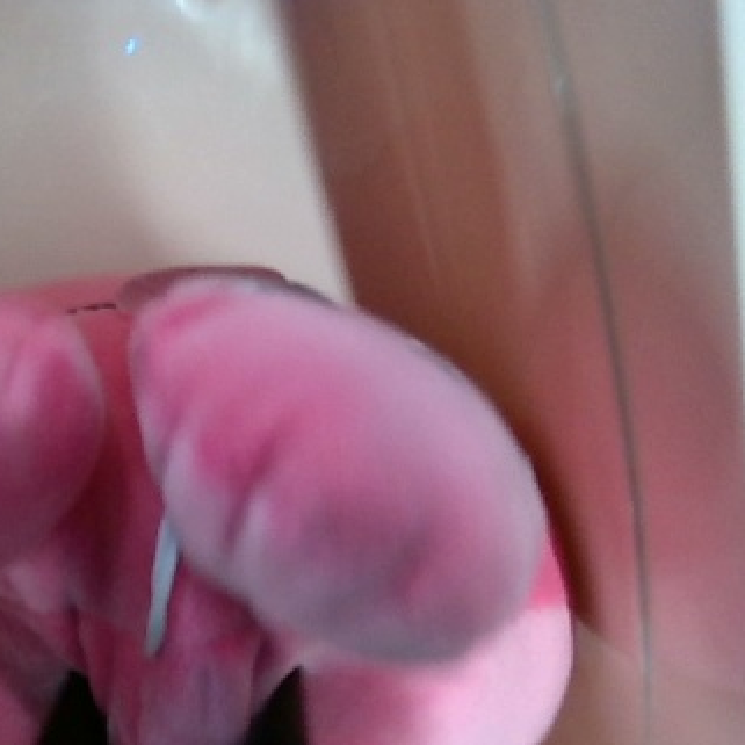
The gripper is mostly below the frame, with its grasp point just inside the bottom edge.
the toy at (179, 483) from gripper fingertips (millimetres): 54
